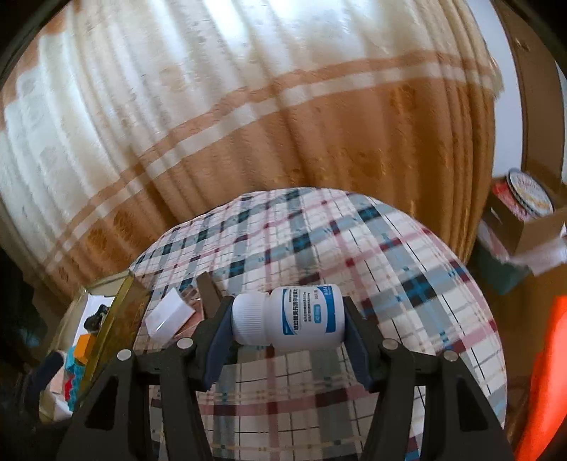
Work out how far the spot at column 253, row 281 is from the white bottle seen at column 294, row 319.
Answer:
13.8 cm
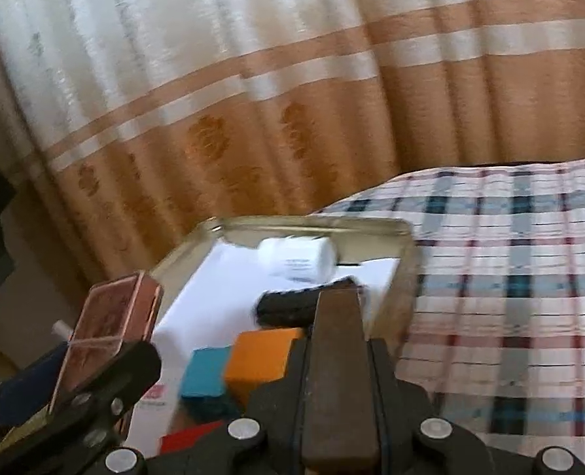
Work out how far the orange block seen at column 261, row 362 is from the spot at column 183, row 464.
Answer:
14.4 cm
